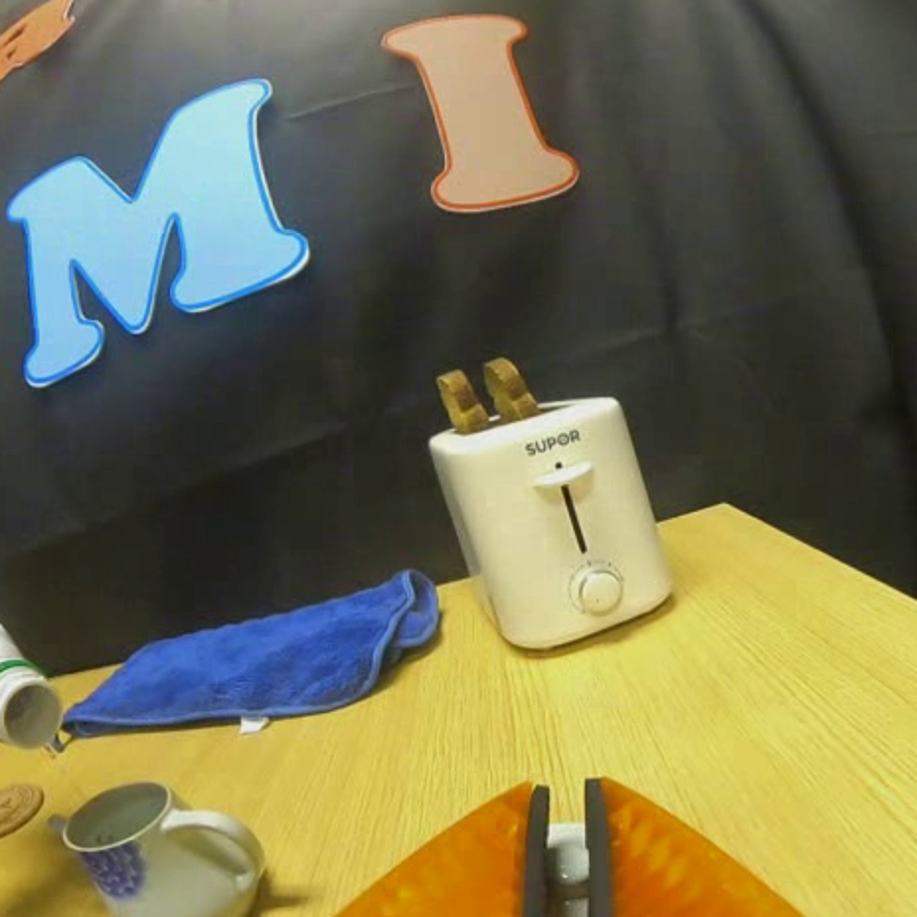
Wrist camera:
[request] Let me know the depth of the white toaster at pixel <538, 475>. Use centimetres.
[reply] 39.5 centimetres.
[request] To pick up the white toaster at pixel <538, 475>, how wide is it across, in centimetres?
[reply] 12.8 centimetres.
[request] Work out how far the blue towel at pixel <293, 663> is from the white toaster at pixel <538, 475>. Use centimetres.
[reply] 24.5 centimetres.
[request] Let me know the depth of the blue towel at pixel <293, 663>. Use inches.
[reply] 17.3 inches.
